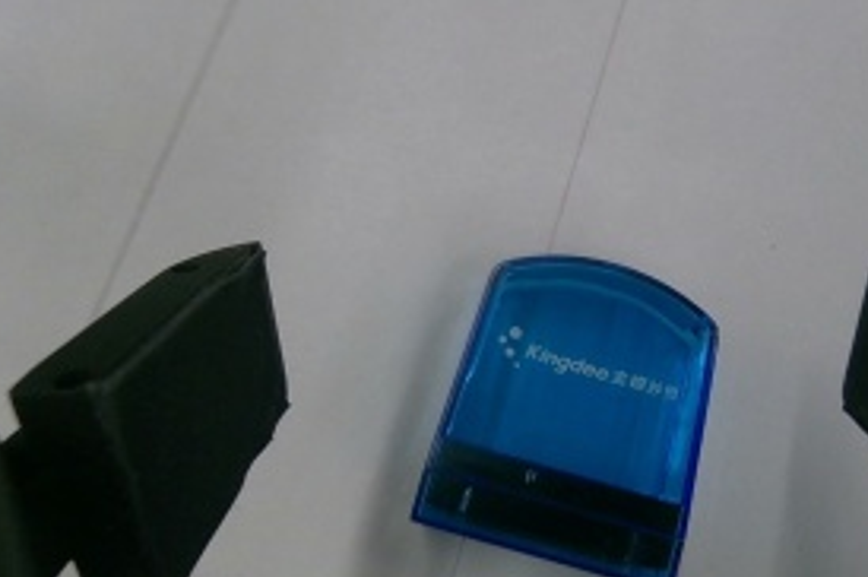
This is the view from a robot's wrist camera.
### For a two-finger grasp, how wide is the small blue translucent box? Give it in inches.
Approx. 1.9 inches.

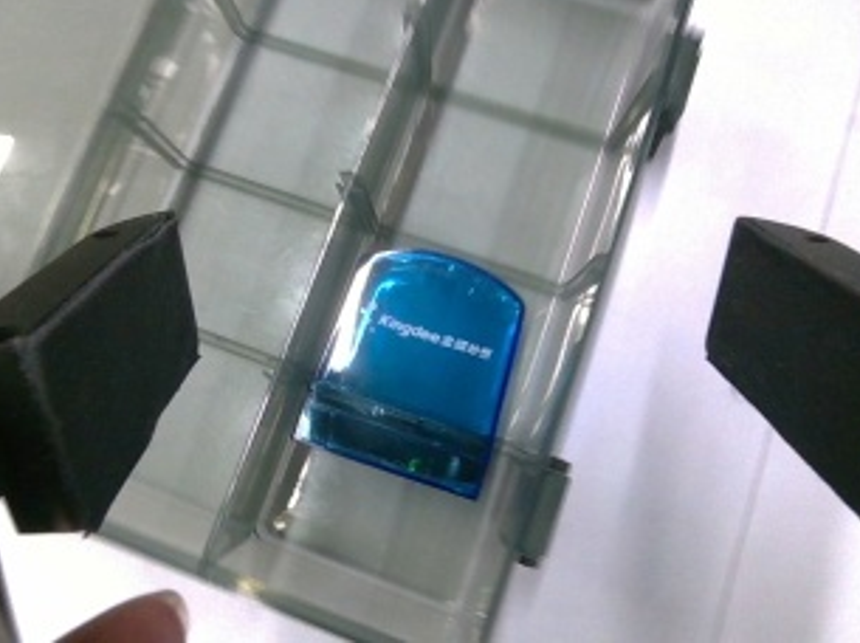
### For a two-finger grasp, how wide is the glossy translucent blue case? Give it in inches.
Approx. 1.9 inches.

